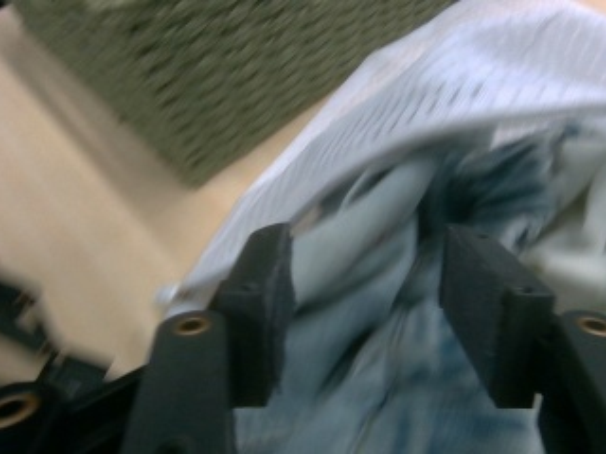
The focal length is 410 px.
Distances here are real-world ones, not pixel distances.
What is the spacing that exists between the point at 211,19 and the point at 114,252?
0.144 metres

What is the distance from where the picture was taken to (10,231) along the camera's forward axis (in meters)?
0.269

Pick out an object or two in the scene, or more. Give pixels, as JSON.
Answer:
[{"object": "denim", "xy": [374, 379]}]

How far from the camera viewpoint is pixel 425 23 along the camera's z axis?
33.0cm

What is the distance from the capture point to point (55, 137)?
30.7 centimetres

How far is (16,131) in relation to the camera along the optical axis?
0.313 meters

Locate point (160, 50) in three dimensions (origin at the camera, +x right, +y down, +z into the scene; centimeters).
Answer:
(-7.0, -8.7, 20.6)

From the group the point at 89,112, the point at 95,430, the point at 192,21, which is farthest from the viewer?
the point at 89,112

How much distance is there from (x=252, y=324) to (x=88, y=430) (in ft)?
0.095

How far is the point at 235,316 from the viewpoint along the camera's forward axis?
7.3cm

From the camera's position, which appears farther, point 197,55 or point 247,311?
point 197,55

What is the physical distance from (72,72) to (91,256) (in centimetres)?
16.7

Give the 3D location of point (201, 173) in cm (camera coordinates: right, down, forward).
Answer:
(-6.5, -3.5, 27.0)

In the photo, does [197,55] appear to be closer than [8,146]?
Yes

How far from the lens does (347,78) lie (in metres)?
0.306

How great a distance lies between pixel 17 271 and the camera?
9.98 inches

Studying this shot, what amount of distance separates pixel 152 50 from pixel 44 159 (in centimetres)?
14.7

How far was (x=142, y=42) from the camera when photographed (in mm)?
199
